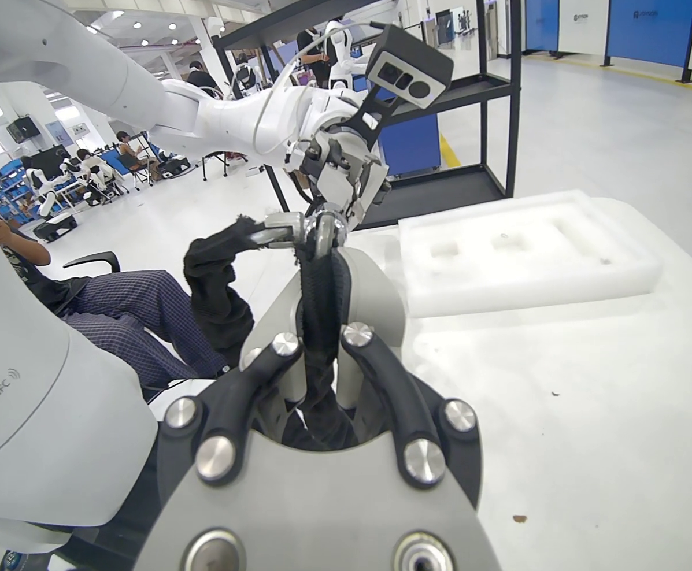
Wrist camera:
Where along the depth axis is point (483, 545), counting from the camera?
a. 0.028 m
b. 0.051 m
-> b
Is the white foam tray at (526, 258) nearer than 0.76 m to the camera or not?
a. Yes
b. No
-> a
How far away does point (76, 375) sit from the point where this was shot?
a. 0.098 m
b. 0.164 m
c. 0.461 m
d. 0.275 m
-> d
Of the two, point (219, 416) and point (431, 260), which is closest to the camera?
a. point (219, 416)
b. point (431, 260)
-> a
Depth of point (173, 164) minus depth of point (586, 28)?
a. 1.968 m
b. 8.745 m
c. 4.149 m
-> a
